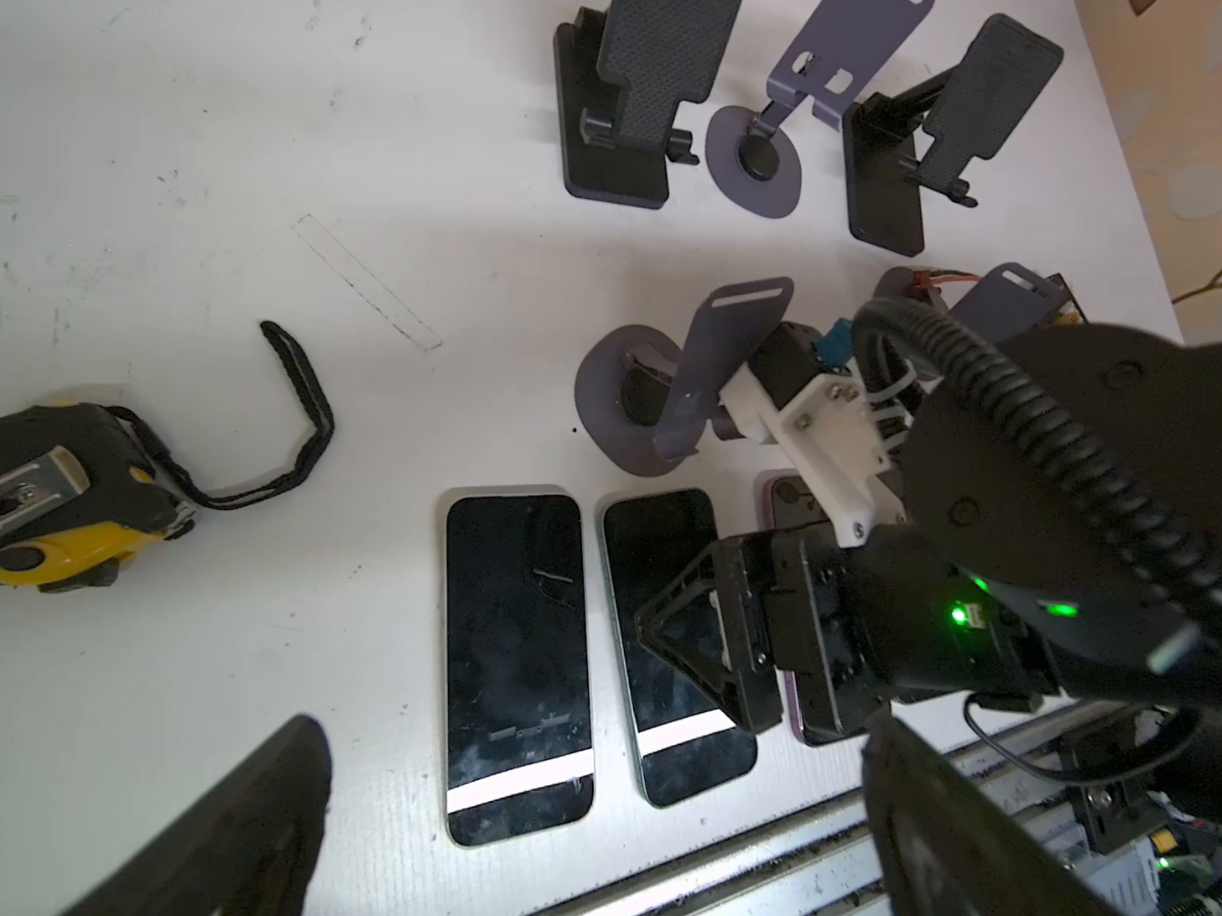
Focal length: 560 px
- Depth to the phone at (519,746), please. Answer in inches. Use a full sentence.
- In this image, the depth of the phone at (519,746) is roughly 10.5 in.
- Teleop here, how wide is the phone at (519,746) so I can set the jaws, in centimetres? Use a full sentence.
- The physical width of the phone at (519,746) comes out to 6.8 cm.
